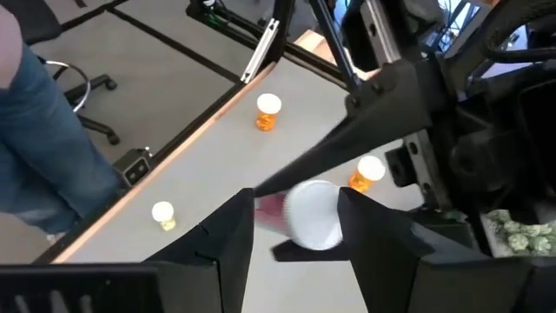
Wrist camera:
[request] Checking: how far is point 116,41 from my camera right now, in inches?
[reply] 72.4 inches
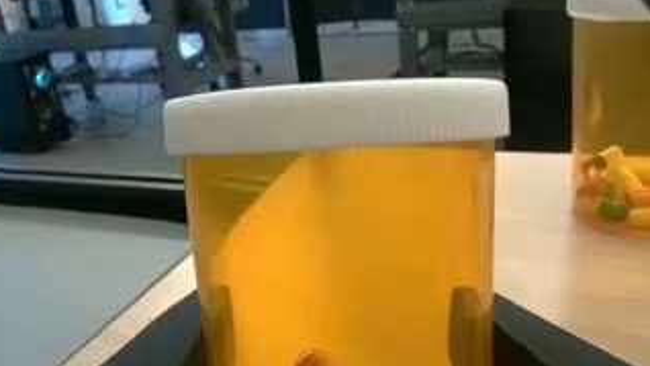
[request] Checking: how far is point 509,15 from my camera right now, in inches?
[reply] 94.3 inches
